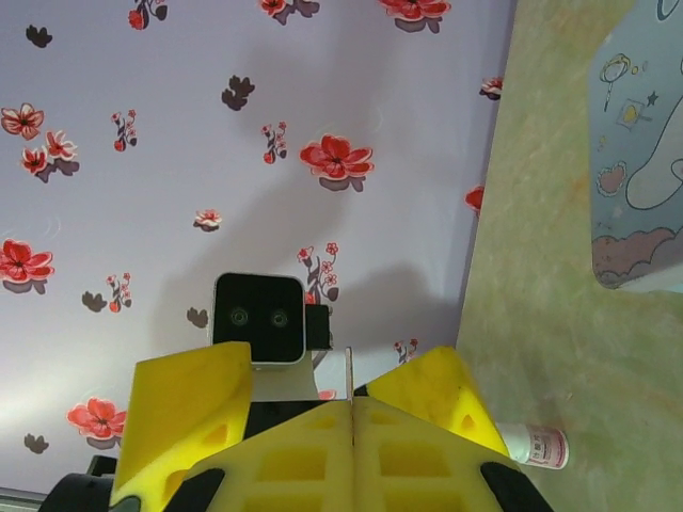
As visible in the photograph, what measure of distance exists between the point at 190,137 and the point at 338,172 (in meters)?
0.25

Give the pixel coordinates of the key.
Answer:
(349, 376)

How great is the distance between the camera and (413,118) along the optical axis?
667 millimetres

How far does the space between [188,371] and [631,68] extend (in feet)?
0.70

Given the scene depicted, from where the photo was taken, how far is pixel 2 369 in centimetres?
69.2

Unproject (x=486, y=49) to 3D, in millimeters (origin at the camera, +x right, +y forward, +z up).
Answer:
(226, 659, 331)

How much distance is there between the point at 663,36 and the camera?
0.17 metres

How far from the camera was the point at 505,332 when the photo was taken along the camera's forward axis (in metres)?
0.45

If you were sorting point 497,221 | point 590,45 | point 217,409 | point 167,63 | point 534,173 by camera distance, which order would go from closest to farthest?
point 217,409, point 590,45, point 534,173, point 497,221, point 167,63

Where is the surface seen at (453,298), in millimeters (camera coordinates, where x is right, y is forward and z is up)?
(178, 682, -68)

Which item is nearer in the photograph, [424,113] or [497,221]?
[497,221]

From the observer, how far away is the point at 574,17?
0.40 m

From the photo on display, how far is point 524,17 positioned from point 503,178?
21.7cm

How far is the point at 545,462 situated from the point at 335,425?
0.981 feet

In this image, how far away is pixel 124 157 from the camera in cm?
67.4

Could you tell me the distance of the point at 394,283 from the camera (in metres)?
0.68

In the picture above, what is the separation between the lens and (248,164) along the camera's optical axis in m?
0.67

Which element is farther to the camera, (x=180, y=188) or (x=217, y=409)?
(x=180, y=188)
